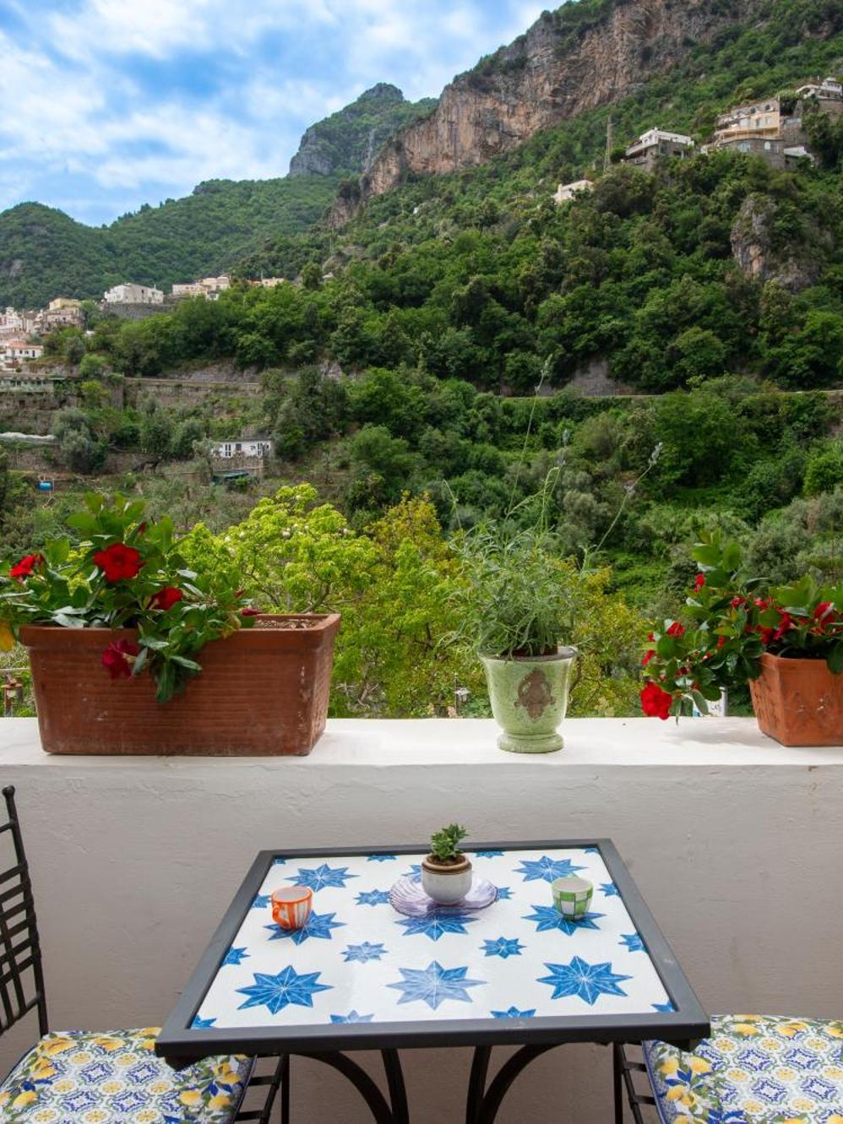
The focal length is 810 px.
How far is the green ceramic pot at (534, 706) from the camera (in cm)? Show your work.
Opposite edges: (529, 656), (529, 753)
Physical size: about 15.6 cm
Size in the image = 753 - 656 = 97 px
Depth = focal length * physical size / size in the image = 810 * 15.6 / 97 = 130.3 cm
